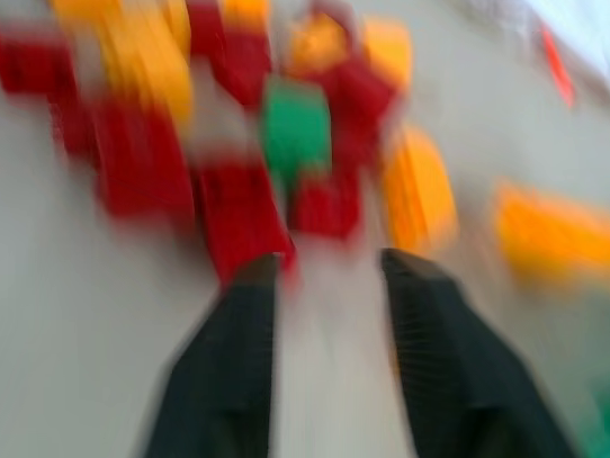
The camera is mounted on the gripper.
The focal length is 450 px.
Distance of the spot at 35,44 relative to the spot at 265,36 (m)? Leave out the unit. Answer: 0.118
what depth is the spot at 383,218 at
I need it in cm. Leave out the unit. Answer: 23.3
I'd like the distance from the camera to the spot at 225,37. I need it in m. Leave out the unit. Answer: 0.245
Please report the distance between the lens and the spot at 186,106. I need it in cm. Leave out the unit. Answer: 21.7
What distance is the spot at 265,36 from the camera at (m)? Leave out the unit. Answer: 0.259
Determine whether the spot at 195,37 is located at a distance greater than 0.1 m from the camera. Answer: Yes.
